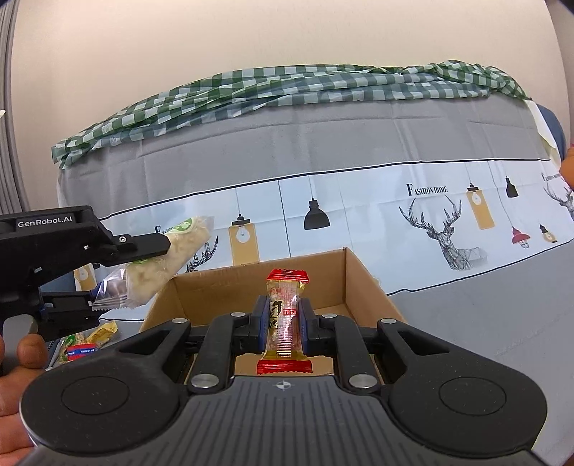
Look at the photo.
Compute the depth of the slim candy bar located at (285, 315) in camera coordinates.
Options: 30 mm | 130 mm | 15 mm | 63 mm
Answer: 130 mm
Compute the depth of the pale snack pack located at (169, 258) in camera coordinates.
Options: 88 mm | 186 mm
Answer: 186 mm
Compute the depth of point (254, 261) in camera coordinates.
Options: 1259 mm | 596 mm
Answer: 596 mm
